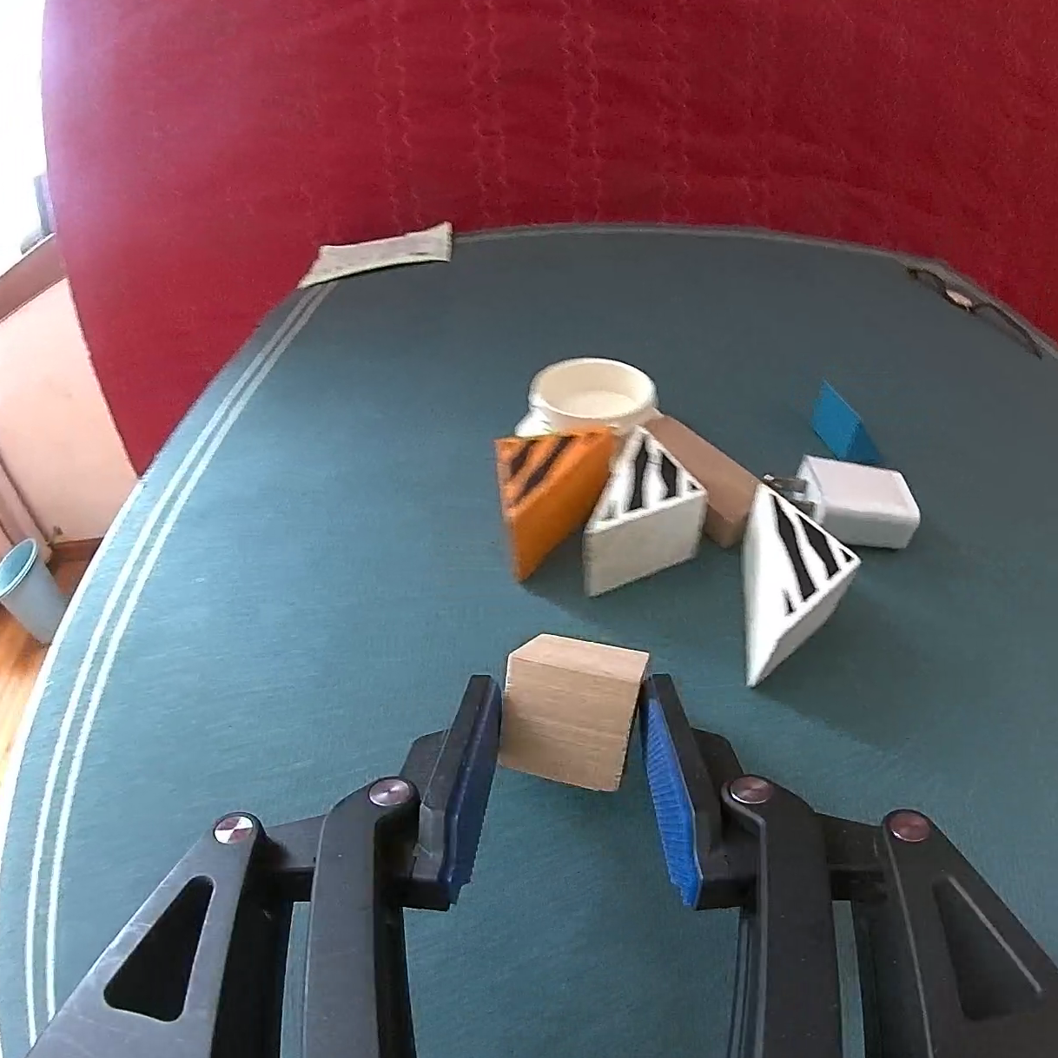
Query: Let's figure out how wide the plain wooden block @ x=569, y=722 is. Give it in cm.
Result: 3.0 cm
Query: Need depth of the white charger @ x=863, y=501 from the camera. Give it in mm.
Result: 173 mm
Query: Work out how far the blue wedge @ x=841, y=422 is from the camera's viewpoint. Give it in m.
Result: 0.215 m
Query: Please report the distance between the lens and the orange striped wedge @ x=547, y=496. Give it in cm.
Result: 16.7 cm
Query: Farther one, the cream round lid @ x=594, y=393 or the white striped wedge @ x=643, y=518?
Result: the cream round lid
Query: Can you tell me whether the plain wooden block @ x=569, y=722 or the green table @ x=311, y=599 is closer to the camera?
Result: the plain wooden block
